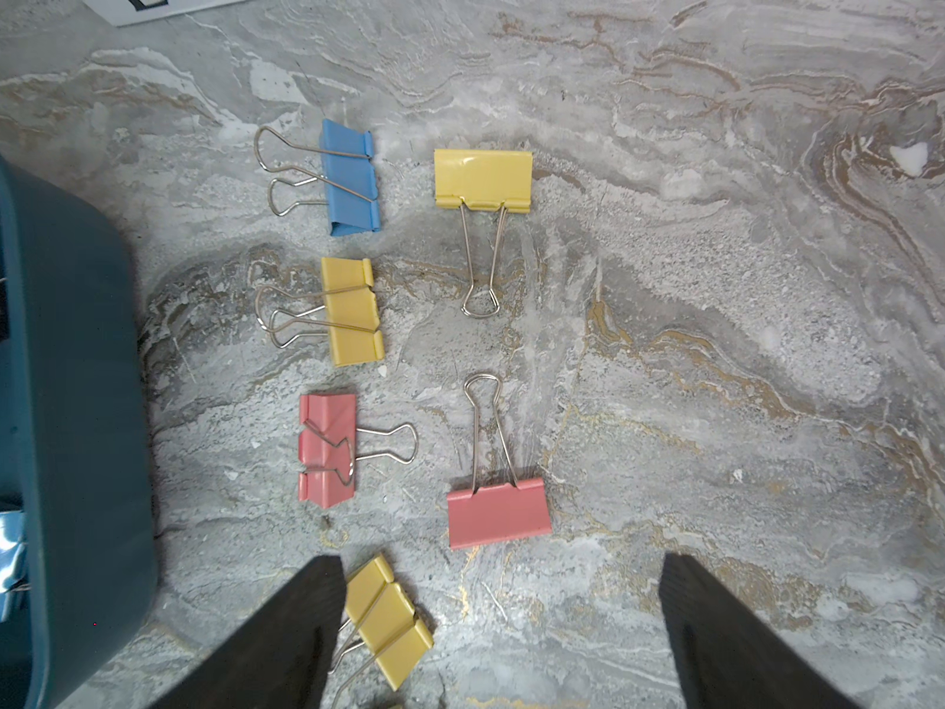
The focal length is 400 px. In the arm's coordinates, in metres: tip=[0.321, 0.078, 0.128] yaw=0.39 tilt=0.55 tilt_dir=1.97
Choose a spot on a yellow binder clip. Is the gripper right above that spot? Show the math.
Yellow binder clip: pixel (349, 306)
Going straight down, the gripper lands at: (509, 471)
Error right in the image ≈ -0.082 m
Error up in the image ≈ 0.080 m
Image right, in the arm's axes = (cos(yaw), sin(yaw)) = (cos(0.39), sin(0.39)) = (0.925, 0.380)
Image up, in the arm's axes = (-sin(yaw), cos(yaw)) = (-0.380, 0.925)
Move = error right · image right + error up · image up = -0.082 · (0.925, 0.380) + 0.080 · (-0.380, 0.925) = (-0.106, 0.043) m
Target = tip + move = (0.321, 0.078) + (-0.106, 0.043) = (0.215, 0.121) m
Length of the move = √((-0.106)² + 0.043²) = 0.114 m
Lined up (within 0.02 m)? 0.114 ≥ 0.02, so no
